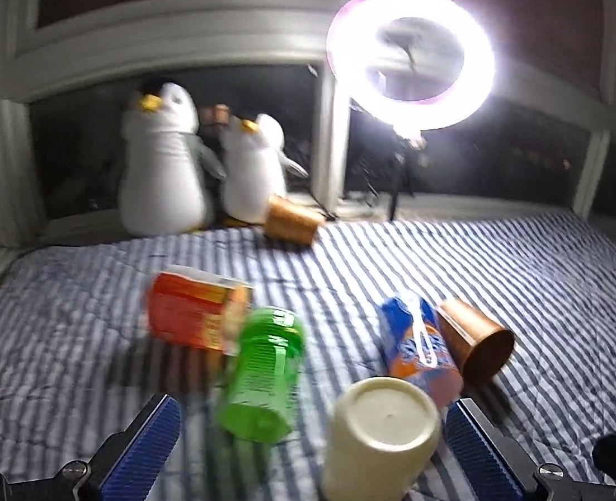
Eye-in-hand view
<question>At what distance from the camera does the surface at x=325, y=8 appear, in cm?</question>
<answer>53 cm</answer>
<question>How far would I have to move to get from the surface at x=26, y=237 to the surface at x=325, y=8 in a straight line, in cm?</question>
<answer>80 cm</answer>
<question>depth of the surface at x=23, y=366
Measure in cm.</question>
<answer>30 cm</answer>
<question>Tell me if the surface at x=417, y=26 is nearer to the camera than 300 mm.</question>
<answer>no</answer>
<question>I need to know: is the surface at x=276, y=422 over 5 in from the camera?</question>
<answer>yes</answer>
